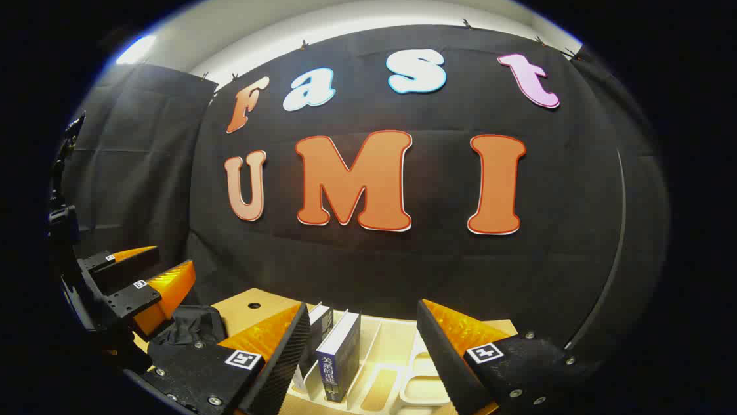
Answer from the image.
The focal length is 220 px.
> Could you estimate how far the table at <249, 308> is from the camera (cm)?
That's 63.5 cm.
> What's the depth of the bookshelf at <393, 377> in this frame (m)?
About 0.328 m from the camera.
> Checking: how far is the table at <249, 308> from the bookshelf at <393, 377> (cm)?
That's roughly 61.3 cm.
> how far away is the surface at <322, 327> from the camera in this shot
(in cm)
32.5 cm, roughly.
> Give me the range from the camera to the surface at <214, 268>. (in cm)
Roughly 88.6 cm from the viewpoint.
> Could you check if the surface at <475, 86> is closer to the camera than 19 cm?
No
